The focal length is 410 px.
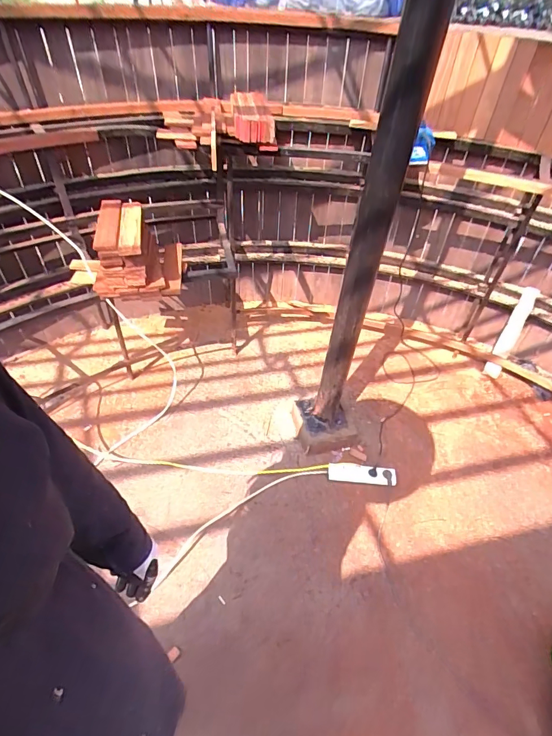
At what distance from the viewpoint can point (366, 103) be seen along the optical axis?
1.63 meters

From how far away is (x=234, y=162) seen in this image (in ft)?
5.92

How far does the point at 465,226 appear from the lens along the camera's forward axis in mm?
1878

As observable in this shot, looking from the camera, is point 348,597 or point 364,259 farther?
point 348,597

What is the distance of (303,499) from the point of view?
55.94 inches

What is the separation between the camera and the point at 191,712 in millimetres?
1008

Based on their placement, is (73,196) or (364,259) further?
(73,196)

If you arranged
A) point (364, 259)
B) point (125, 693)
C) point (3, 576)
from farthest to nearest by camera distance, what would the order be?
point (364, 259), point (125, 693), point (3, 576)

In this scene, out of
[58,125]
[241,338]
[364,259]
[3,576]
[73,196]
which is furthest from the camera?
[241,338]

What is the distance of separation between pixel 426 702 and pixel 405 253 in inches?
63.81

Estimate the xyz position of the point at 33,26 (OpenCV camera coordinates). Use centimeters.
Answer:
(-88.8, -124.9, 150.6)

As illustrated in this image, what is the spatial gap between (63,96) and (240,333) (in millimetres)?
1170

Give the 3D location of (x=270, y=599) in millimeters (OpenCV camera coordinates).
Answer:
(-16, 683, 1214)

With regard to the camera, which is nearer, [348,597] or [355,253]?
[355,253]

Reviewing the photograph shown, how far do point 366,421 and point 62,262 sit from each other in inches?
56.59

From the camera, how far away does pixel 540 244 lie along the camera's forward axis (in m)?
1.75

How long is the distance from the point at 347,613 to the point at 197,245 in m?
1.60

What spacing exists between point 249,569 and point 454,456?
2.906 feet

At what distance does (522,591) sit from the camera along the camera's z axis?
1.25m

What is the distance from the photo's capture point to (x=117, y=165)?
1733mm

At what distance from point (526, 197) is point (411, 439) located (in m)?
1.09

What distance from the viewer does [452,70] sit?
1.68m

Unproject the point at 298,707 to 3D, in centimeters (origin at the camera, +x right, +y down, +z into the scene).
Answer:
(5.8, 85.5, 103.8)
